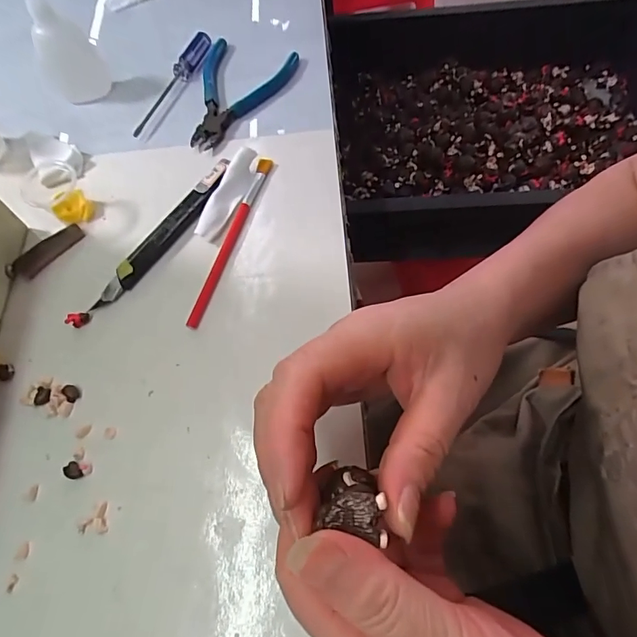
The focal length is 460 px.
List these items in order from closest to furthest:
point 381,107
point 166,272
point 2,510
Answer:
1. point 2,510
2. point 166,272
3. point 381,107

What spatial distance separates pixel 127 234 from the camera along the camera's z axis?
0.331m

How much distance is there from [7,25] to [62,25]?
1.069 feet

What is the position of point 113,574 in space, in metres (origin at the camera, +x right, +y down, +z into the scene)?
(-0.105, 0.131, 0.236)

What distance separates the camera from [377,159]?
669 millimetres

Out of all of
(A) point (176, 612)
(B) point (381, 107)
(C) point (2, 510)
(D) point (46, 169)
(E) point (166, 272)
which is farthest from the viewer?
(B) point (381, 107)

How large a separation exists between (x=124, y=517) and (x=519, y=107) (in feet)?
2.418

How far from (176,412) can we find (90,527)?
0.239 ft

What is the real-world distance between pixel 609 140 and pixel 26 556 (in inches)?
33.32

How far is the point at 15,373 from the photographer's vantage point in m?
0.290

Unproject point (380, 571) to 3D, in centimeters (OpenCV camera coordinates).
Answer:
(1.9, 7.7, 13.9)

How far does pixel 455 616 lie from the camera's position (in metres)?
0.141

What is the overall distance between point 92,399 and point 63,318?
0.065 meters

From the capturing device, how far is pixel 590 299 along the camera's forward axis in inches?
9.52

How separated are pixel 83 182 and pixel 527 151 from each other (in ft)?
1.890

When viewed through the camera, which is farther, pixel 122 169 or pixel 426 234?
pixel 426 234

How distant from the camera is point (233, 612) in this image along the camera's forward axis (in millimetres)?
224

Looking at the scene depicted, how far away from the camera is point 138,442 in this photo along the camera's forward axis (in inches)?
10.43

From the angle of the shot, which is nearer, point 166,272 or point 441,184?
point 166,272

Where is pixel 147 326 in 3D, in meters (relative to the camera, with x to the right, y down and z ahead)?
(-0.110, 0.005, 0.297)

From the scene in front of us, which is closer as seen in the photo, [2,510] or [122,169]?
[2,510]

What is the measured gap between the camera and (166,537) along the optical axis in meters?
0.243

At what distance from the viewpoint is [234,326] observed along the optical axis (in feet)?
0.961
